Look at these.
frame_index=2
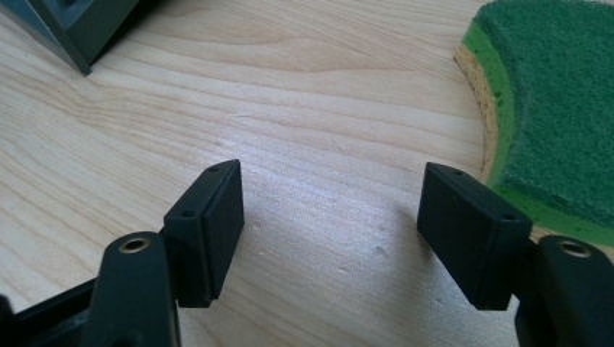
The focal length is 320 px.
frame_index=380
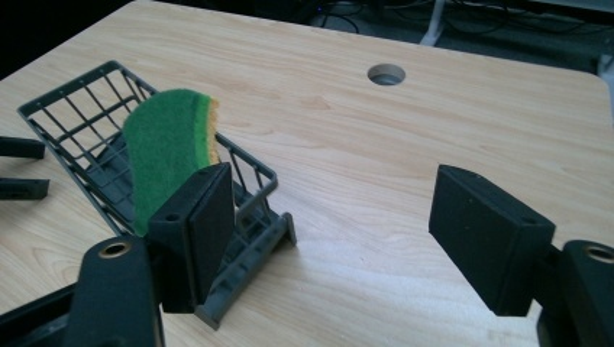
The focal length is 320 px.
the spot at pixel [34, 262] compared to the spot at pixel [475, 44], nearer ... the spot at pixel [34, 262]
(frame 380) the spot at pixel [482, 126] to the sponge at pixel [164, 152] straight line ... 12.8 inches
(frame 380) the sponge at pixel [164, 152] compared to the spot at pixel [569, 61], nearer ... the sponge at pixel [164, 152]
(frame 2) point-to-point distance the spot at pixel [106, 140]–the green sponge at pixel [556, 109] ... 6.2 inches
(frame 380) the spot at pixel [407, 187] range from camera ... 12.1 inches
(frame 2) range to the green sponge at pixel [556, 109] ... 3.8 inches
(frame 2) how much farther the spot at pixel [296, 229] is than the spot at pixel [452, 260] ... 1.0 inches
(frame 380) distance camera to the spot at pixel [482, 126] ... 13.7 inches
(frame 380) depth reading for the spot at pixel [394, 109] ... 14.8 inches
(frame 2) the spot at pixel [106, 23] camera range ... 5.3 inches
